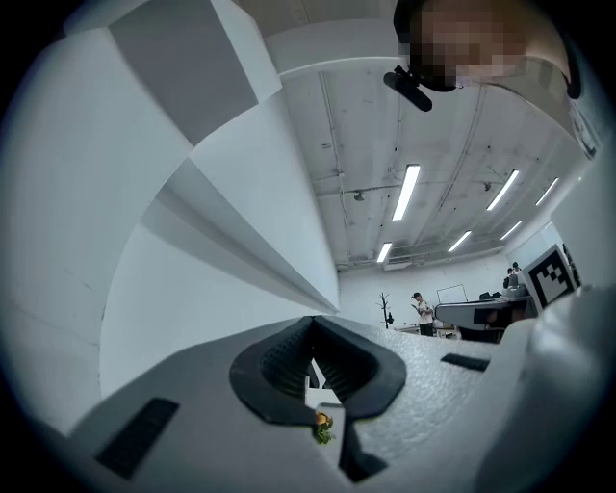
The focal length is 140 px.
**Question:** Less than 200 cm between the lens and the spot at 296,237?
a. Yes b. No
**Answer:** a

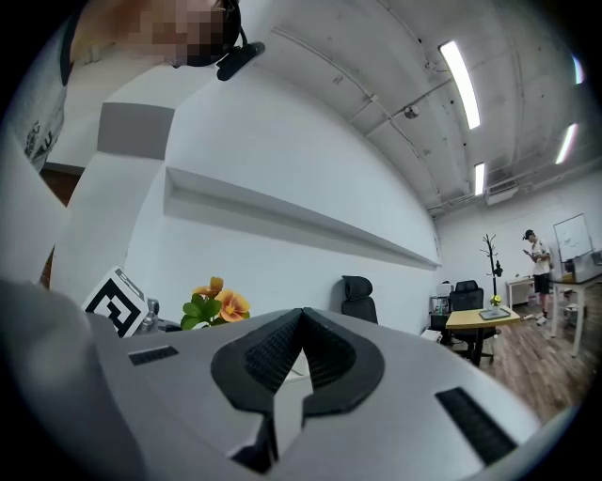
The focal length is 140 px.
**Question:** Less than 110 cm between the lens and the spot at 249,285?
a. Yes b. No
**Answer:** a

